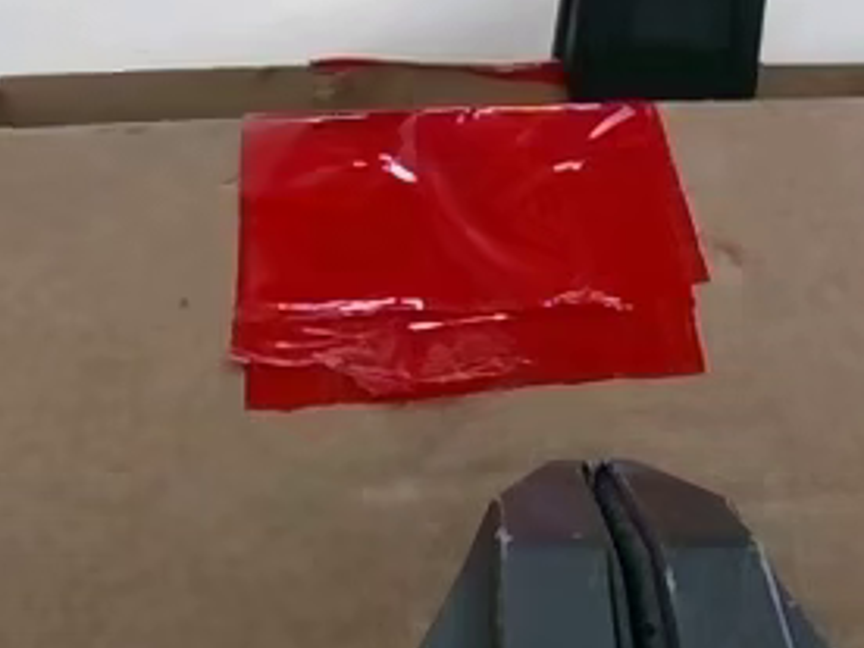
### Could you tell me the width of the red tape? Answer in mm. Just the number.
46

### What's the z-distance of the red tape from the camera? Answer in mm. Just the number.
123

